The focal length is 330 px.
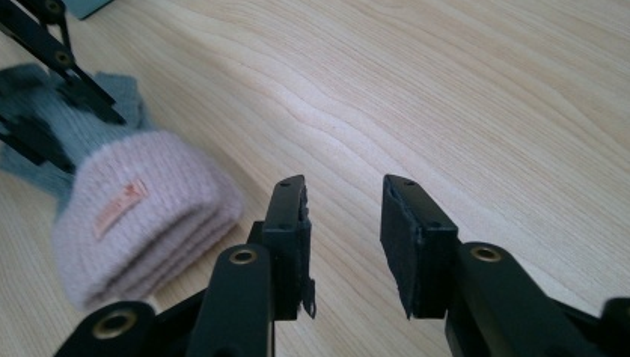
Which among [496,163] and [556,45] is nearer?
[496,163]

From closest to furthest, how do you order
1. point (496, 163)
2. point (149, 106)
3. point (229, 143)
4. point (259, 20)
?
1. point (496, 163)
2. point (229, 143)
3. point (149, 106)
4. point (259, 20)

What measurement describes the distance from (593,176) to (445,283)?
172 millimetres

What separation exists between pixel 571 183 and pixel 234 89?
0.729 feet

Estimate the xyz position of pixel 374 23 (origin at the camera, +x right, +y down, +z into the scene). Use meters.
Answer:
(0.046, -0.119, 0.251)

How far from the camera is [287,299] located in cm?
7.6

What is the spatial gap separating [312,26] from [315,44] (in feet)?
0.064

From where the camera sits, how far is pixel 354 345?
16.2 cm

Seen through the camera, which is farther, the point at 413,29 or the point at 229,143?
the point at 413,29

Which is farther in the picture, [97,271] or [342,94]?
[342,94]

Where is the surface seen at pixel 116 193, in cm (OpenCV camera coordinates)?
(-8.9, 0.7, 14.7)

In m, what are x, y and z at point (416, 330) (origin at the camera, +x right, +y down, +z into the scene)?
(0.051, 0.076, 0.162)

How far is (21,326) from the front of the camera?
0.182m

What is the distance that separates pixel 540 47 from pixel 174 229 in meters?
0.262

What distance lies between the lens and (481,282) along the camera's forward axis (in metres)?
0.061

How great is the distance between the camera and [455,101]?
0.705 feet

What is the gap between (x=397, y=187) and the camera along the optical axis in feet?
0.303

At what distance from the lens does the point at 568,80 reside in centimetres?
21.3

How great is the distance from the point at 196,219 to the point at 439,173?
13.8cm

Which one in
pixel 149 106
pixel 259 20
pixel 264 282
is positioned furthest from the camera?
pixel 259 20

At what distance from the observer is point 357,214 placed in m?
0.189

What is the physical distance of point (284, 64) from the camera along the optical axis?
9.56 inches

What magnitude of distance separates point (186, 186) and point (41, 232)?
0.127 meters
